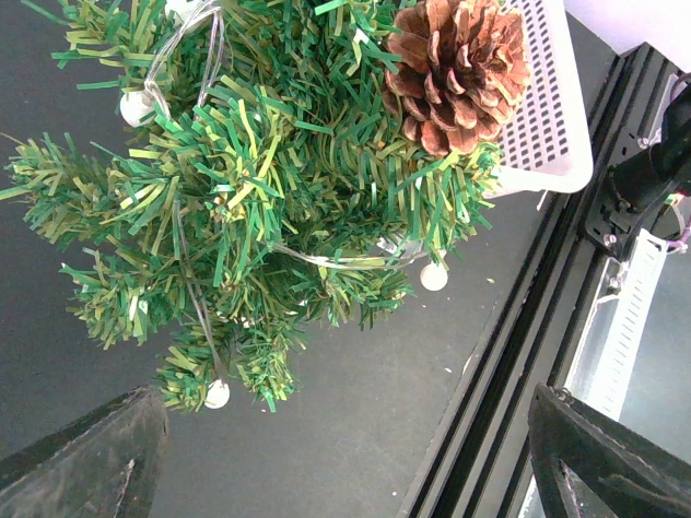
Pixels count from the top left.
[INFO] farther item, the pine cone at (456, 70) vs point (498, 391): point (498, 391)
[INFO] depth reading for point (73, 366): 30.7cm
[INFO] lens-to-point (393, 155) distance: 13.6cm
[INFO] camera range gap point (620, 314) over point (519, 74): 35.7cm
